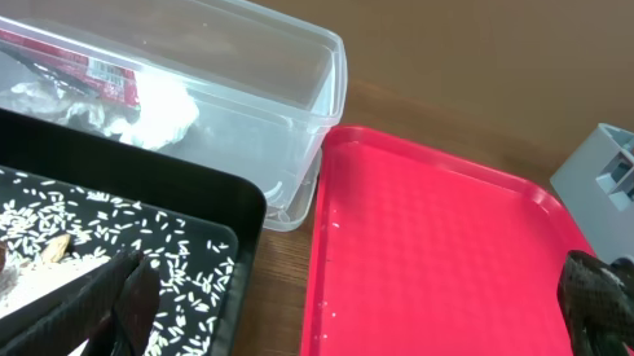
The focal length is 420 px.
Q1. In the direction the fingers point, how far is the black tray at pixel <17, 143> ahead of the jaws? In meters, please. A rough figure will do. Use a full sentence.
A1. The forward distance from the fingertips along the gripper's pointing direction to the black tray at pixel <17, 143> is 0.17m.

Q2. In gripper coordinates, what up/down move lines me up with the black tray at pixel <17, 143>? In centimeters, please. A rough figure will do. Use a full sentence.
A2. The up/down offset of the black tray at pixel <17, 143> from the tool axis, in the gripper frame, is 6cm down.

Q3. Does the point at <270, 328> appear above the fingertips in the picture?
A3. No.

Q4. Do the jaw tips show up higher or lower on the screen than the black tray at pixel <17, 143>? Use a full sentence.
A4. In the frame, the jaw tips appear lower than the black tray at pixel <17, 143>.

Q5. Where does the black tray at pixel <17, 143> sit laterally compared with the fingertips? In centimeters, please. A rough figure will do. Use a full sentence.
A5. The sideways correction needed to align the end effector with the black tray at pixel <17, 143> is 23cm to the left.

